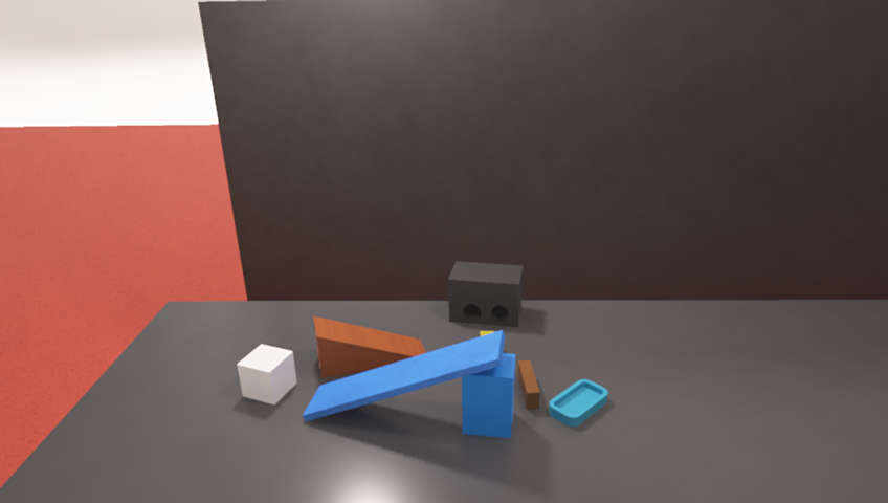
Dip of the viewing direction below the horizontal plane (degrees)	24°
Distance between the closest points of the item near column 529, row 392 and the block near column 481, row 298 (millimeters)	122 millimeters
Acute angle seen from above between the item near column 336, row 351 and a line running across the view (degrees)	16°
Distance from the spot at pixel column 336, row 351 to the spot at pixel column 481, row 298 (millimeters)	231 millimeters
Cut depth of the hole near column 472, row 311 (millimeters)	19 millimeters
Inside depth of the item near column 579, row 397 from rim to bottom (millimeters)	8 millimeters
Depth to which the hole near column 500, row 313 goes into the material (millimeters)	18 millimeters
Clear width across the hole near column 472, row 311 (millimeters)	27 millimeters
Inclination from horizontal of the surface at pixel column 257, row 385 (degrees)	90°
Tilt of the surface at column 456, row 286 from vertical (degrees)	0°
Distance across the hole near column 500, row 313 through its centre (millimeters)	26 millimeters
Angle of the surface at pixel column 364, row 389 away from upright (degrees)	66°
